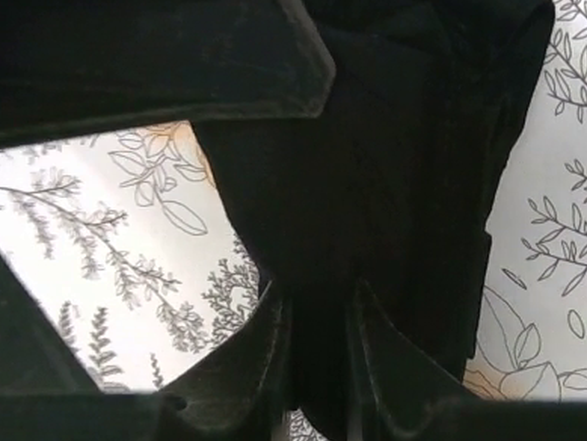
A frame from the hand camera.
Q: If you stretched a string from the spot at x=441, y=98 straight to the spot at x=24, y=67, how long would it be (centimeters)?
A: 8.7 centimeters
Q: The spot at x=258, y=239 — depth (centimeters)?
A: 13.7 centimeters
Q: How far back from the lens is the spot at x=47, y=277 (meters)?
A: 0.247 meters
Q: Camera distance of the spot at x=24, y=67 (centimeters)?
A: 9.0 centimeters
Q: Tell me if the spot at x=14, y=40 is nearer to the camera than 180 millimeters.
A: Yes
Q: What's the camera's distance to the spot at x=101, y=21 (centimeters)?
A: 9.1 centimeters
